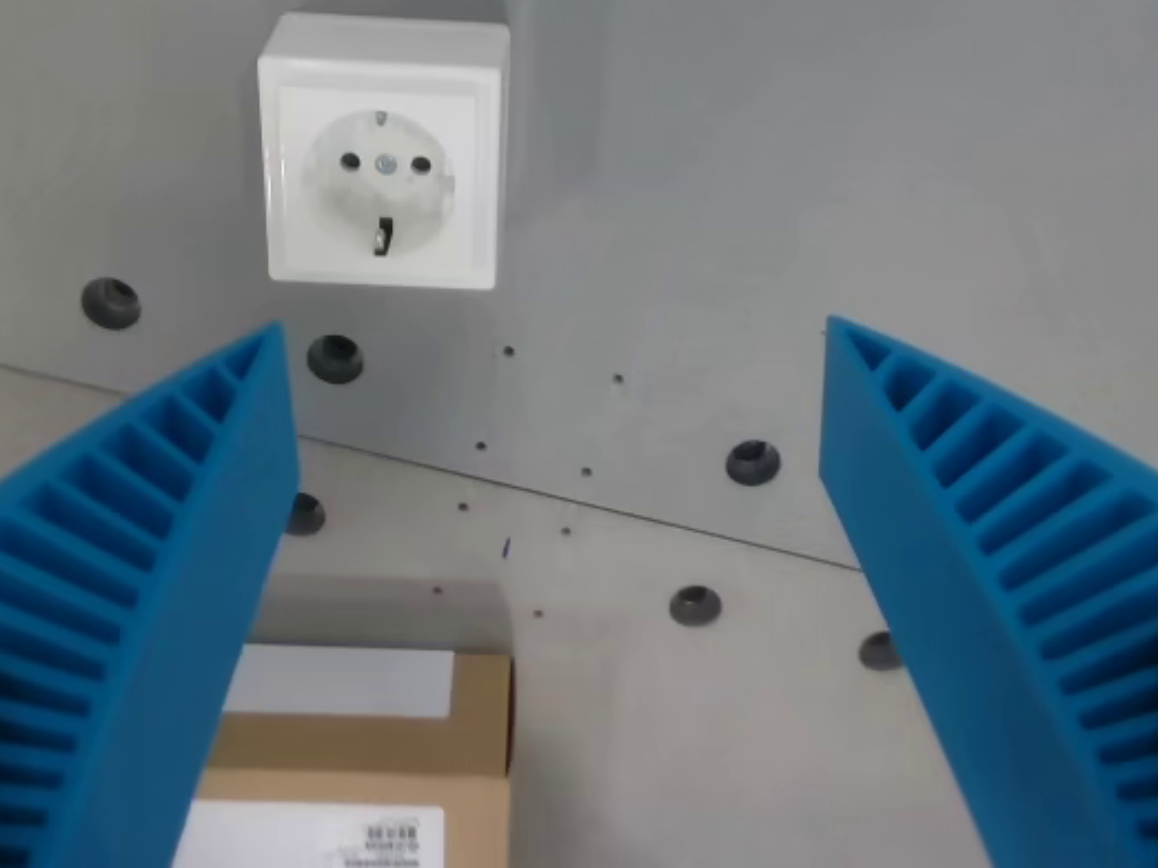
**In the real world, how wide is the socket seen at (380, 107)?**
roughly 6.2 cm

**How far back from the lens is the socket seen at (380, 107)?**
33.9 cm, roughly.

